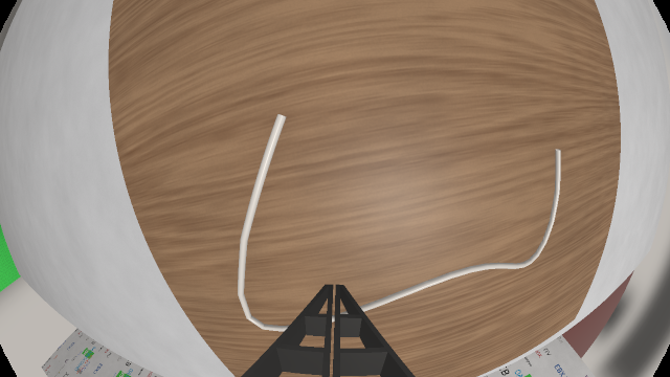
how far away is point (215, 314) from the camera in this shot
Answer in a sentence.
That's 0.100 metres.
what's the real distance point (299, 29) to point (215, 314)
Answer in a sentence.
I'd say 0.139 metres.
How much distance separates the camera from point (393, 281)? Answer in a sentence.
That's 0.091 metres.
Depth estimate for point (98, 276), please. Tell me briefly.
Roughly 0.102 metres.
So how far is point (263, 137) from point (98, 276)? Tell me briefly.
0.185 metres
Of point (179, 313) and point (532, 97), which lies nearer to the camera? Tell me briefly.
Point (532, 97), I think.
